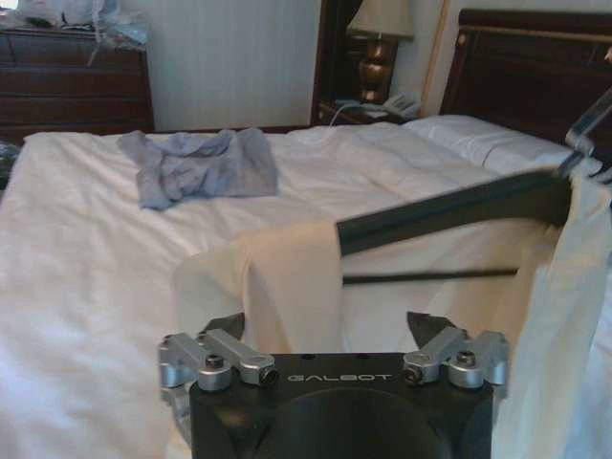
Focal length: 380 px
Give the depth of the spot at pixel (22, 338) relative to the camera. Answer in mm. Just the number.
569
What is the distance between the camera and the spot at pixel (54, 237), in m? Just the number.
0.812
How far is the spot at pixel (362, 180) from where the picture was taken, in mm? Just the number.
1309
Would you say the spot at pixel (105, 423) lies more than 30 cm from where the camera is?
yes
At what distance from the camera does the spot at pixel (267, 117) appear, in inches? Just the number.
146.8
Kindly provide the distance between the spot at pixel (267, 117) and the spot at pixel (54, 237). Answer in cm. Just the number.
314.7
